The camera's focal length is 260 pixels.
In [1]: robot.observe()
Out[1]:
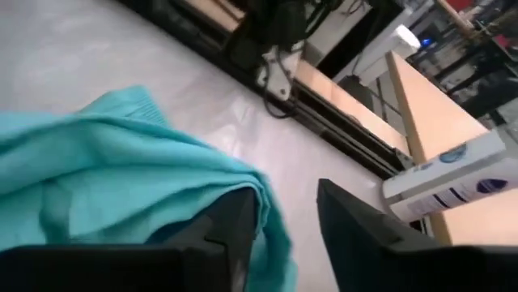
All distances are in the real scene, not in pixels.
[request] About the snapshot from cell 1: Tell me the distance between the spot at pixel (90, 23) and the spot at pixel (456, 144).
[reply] 86.0 centimetres.
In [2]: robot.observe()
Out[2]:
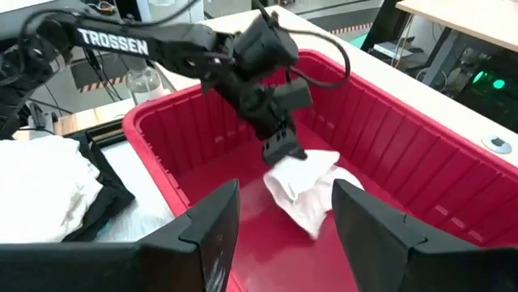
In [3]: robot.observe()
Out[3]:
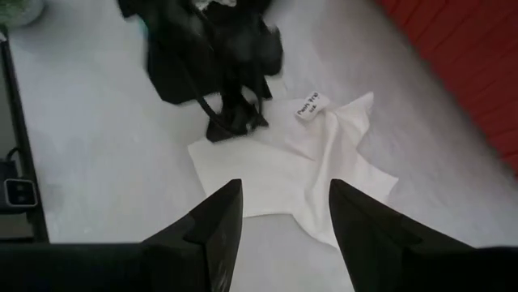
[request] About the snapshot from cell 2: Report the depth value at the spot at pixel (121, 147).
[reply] 67.0 centimetres.
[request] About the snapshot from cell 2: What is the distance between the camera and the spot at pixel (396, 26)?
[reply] 222.9 centimetres.
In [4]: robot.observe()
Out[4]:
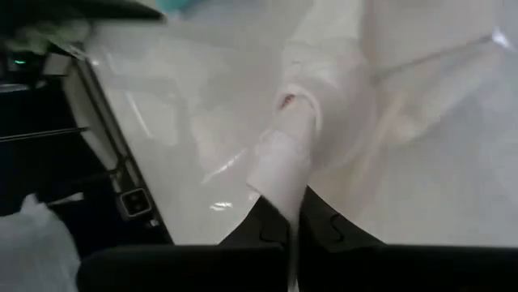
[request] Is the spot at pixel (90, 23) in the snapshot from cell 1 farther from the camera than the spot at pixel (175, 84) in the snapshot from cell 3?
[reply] Yes.
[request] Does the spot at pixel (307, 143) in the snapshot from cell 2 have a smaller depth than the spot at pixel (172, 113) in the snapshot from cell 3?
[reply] No.
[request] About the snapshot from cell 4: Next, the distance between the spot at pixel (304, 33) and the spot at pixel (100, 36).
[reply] 41.1 centimetres.
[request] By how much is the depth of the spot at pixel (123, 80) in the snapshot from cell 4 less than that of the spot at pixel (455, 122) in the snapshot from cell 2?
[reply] 27.1 centimetres.
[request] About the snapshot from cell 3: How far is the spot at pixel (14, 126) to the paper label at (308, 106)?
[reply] 51.1 centimetres.
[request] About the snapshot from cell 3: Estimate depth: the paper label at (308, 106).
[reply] 43.7 centimetres.
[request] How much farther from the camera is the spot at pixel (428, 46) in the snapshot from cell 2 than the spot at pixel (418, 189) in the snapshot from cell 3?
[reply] 197.4 centimetres.
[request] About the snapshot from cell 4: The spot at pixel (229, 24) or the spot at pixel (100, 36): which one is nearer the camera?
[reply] The spot at pixel (229, 24).
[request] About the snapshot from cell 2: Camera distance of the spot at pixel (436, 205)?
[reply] 48.8 centimetres.
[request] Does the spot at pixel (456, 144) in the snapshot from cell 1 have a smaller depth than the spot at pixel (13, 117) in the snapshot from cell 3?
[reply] No.
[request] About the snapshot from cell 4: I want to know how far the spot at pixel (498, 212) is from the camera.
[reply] 21.4 centimetres.
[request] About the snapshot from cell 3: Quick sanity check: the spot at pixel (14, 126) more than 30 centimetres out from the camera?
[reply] Yes.
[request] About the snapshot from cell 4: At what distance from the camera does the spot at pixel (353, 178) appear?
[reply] 27.4 centimetres.
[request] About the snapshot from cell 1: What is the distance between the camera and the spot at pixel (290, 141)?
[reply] 38.3 centimetres.
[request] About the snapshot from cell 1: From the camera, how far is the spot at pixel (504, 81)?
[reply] 286.1 centimetres.
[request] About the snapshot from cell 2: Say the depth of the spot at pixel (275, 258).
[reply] 47.5 centimetres.
